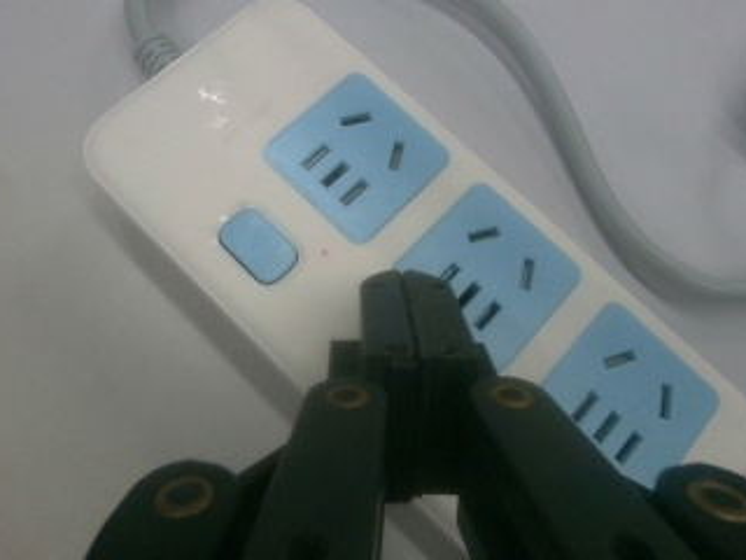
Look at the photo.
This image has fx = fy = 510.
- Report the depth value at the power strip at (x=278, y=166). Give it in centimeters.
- 12.0 cm, roughly.
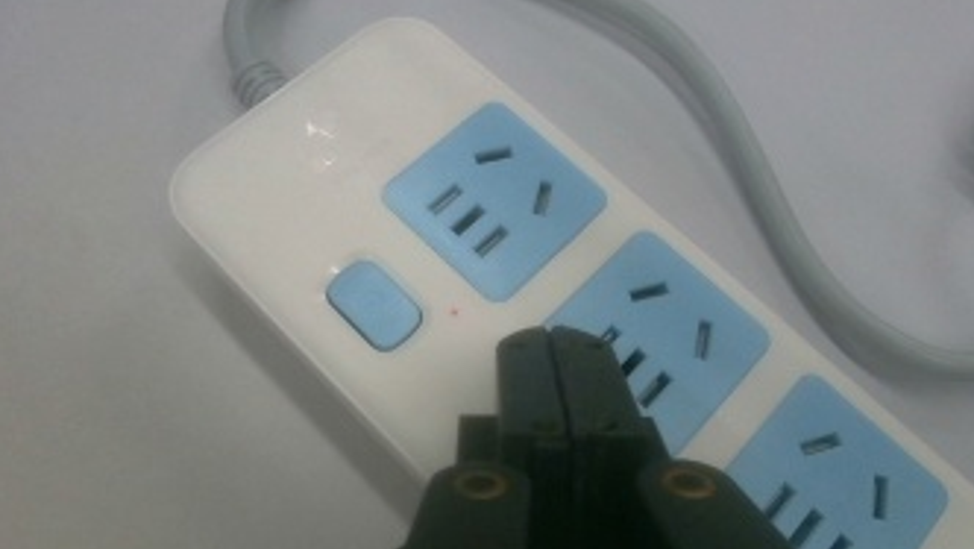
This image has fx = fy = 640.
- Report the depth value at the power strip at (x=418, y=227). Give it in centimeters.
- 12.4 cm, roughly.
